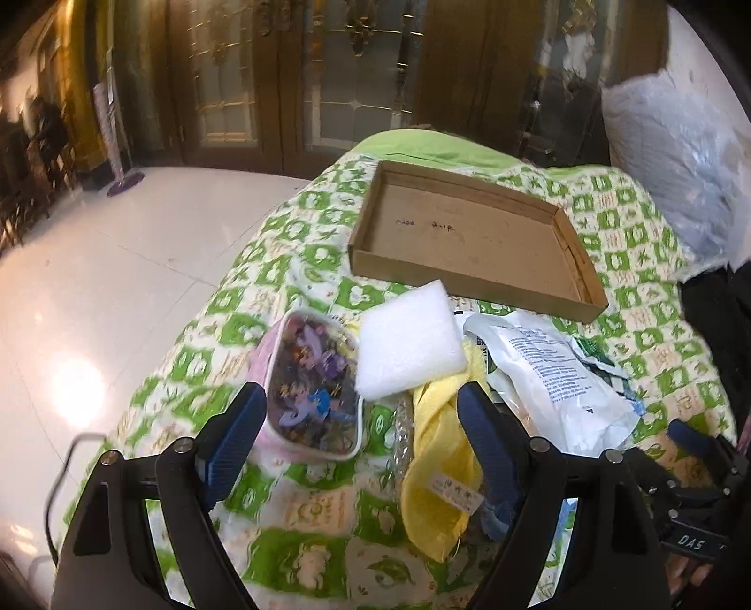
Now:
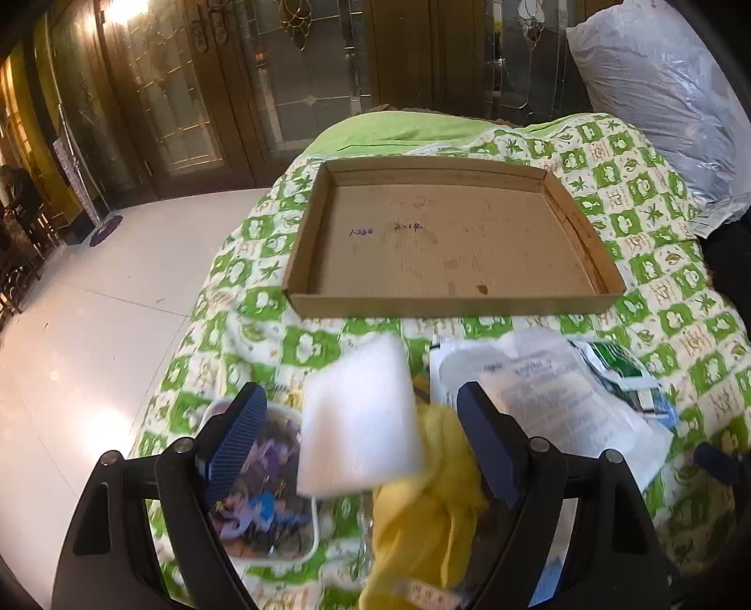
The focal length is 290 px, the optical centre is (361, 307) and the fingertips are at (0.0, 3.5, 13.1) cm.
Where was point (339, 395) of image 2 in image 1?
[400, 317]
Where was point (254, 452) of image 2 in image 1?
[318, 356]
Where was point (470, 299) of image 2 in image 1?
[488, 281]
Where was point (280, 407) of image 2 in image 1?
[341, 327]
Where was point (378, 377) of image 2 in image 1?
[430, 306]
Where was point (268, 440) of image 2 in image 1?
[330, 350]
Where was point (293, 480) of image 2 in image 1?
[349, 382]
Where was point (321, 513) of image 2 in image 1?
[363, 421]
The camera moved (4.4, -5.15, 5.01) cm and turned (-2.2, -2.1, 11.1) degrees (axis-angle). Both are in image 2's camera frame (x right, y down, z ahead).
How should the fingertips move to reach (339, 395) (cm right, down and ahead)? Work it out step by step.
Match in image 1: (400, 317)
Lens distortion: small
With the camera's turn undone = (400, 317) rotated by (2.2, 2.1, -11.1) degrees = (411, 297)
Shift in y = 297 − 395 = -98 px
Pixels from centre = 297 − 307 = -10 px
Depth = (focal length × move down − pixels from centre × move ahead) / shift = (290 × (-5.15) − (-10) × 5.01) / (-98) = (-1493.5 − (-50.1)) / (-98) = -1443.4 / (-98) = 14.7 cm
Right of the camera = (x − centre x) × depth / focal length = (339 − 361) × 14.7 / 290 = -1.1 cm
Down from the camera = (y − centre y) × depth / focal length = (395 − 307) × 14.7 / 290 = 4.5 cm
From the fingertips = (right, down, depth) − fingertips = (-1.1, 4.5, 14.7) − (0.0, 3.5, 13.1) = (-1.1, 1.0, 1.6) cm
Between the fingers? maybe
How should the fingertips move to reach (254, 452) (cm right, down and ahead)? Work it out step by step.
Match in image 1: (318, 356)
Lens distortion: too large to triangulate
Estimated depth ≈ 13.7 cm
Right of the camera ≈ -5.9 cm
Down from the camera ≈ 8.0 cm
From the fingertips = (right, down, depth) − fingertips = (-5.9, 8.0, 13.7) − (0.0, 3.5, 13.1) = (-5.9, 4.5, 0.6) cm
Between the fingers? no
